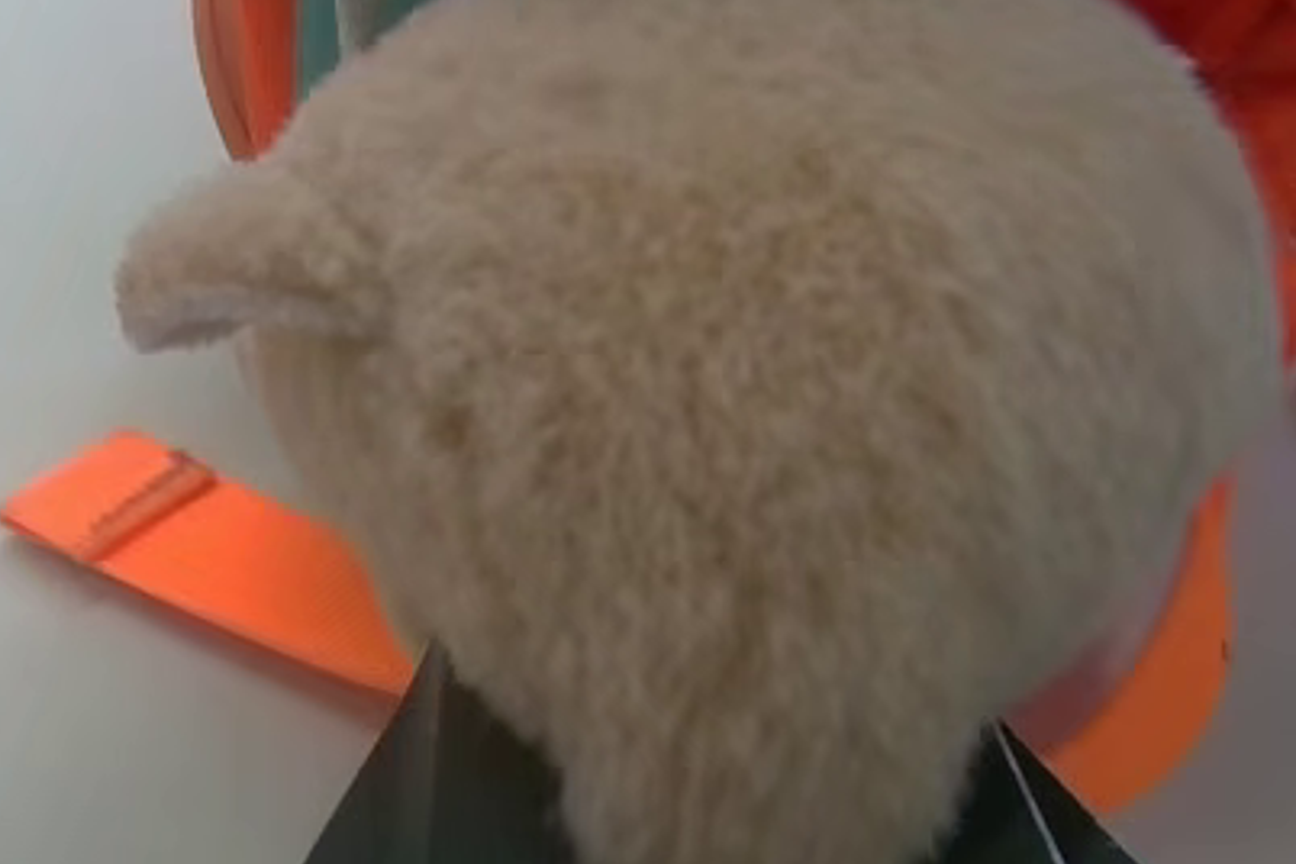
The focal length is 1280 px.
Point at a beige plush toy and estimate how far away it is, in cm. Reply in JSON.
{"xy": [739, 475], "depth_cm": 6.0}
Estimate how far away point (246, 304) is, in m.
0.069
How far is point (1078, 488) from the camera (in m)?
0.063
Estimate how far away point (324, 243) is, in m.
0.067
